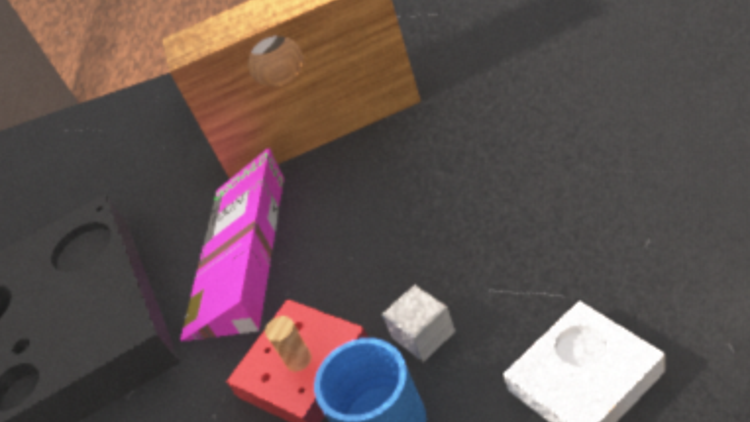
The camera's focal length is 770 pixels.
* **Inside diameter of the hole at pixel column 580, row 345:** 3 centimetres
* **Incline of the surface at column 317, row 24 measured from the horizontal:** 90°
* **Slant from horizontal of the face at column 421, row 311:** 1°
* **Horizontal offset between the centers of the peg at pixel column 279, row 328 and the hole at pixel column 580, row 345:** 16 centimetres
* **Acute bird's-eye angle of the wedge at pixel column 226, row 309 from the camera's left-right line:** 88°
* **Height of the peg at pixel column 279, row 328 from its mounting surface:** 3 centimetres
